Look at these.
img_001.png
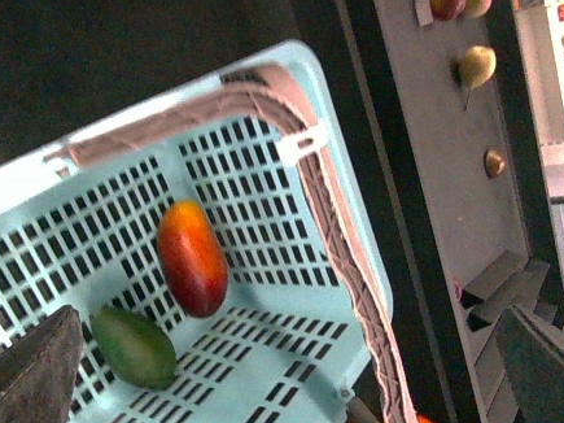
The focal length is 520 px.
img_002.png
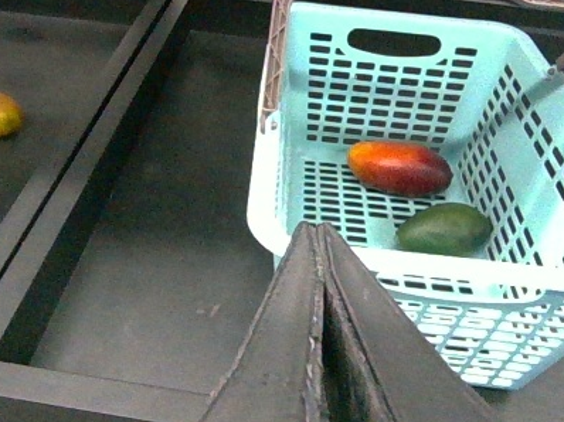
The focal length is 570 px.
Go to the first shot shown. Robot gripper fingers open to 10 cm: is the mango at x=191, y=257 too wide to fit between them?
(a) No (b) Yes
(a)

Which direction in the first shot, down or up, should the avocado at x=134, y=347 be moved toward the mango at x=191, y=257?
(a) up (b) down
(a)

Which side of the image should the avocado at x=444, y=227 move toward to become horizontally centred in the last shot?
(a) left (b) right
(a)

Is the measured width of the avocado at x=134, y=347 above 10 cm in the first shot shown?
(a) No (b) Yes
(a)

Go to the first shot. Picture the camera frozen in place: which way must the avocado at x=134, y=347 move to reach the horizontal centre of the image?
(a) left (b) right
(b)

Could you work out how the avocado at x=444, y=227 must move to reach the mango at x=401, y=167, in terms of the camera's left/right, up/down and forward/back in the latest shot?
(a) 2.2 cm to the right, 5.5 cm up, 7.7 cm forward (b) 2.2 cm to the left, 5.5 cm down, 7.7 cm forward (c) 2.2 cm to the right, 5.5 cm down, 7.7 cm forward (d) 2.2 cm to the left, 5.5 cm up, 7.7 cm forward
(d)

